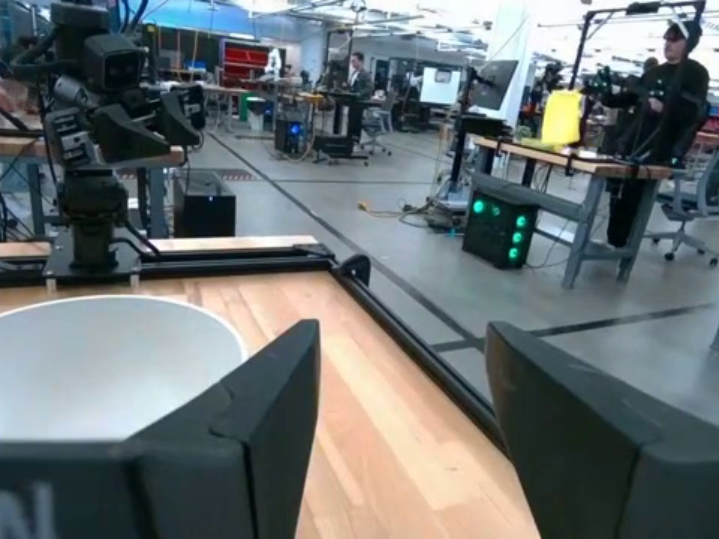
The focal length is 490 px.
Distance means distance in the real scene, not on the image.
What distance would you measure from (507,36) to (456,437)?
3971mm

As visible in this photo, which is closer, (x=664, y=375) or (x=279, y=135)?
(x=664, y=375)

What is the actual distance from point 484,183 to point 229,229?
1.99 metres

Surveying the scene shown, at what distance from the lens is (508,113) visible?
139.53 inches

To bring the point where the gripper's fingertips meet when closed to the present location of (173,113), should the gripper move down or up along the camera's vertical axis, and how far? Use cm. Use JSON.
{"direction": "up", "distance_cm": 20.0}

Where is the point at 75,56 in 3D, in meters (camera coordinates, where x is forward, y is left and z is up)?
(0.537, 0.324, 0.244)

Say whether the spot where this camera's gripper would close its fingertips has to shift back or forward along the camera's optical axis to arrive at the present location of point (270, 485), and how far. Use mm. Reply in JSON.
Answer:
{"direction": "back", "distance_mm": 36}

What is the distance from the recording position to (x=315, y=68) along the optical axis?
218.35 inches

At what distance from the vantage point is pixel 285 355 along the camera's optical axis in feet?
0.28

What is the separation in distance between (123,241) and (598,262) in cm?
382.3

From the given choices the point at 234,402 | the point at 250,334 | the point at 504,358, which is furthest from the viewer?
the point at 250,334

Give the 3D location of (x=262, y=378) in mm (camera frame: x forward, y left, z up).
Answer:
(76, 15, -17)

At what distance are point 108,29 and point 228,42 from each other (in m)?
5.41

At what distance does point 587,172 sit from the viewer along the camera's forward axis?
9.529 feet

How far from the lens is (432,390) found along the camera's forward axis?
53.9 centimetres

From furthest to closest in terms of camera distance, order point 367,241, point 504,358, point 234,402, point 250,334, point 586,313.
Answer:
point 367,241 > point 586,313 > point 250,334 > point 504,358 > point 234,402

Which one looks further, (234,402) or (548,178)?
(548,178)

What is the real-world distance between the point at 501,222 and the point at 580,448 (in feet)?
11.32

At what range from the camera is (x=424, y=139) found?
6.27 meters

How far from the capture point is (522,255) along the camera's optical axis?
340.9 cm

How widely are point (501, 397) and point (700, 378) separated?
2832 mm

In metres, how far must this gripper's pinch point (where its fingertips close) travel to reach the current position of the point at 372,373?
0.46

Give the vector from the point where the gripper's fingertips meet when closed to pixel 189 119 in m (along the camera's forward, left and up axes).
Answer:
(0.469, 0.214, 0.200)

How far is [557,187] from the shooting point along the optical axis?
3.73 meters

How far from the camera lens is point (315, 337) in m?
0.10

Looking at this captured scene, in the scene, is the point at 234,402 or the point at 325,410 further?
the point at 325,410

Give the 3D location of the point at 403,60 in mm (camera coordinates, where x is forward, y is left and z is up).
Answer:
(5562, -507, 2414)
